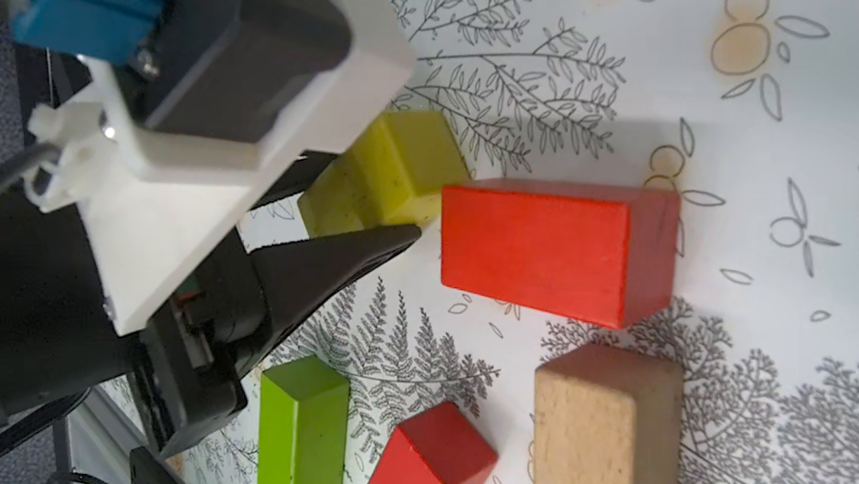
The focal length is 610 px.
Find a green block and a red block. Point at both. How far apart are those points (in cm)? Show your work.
Green block: pixel (301, 462), depth ≈ 27.0 cm
Red block: pixel (568, 249), depth ≈ 15.2 cm
Difference across the image ≈ 12.0 cm
Depth difference = 27.0 - 15.2 = 11.8 cm
Total distance = √(difference across the image² + depth difference²) = √(12.0² + 11.8²) = 16.8 cm
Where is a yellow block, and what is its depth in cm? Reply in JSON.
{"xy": [386, 180], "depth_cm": 20.1}
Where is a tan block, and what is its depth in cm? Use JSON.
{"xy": [605, 393], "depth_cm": 15.1}
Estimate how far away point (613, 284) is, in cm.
14.5
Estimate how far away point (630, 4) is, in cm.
16.2
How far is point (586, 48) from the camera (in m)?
0.173
